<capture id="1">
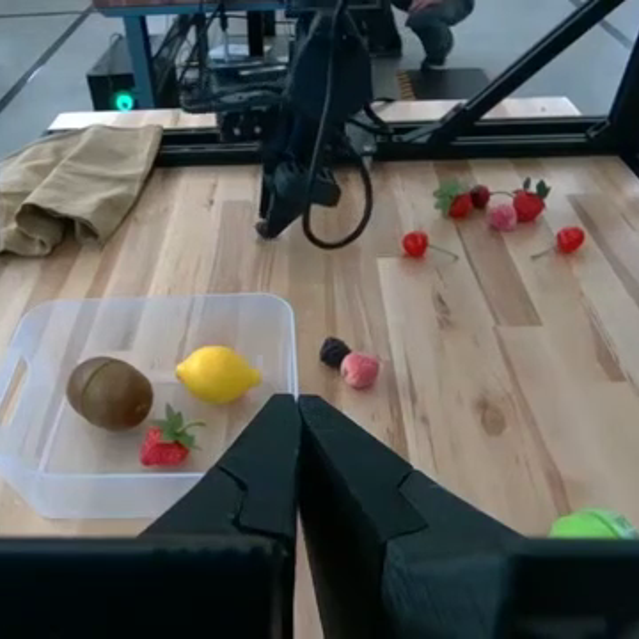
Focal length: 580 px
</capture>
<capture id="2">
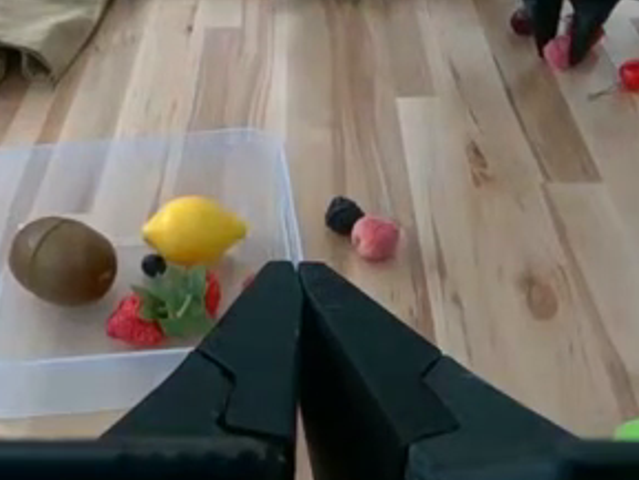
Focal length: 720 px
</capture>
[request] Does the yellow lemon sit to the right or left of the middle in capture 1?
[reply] Left
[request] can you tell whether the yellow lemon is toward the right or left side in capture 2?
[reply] Left
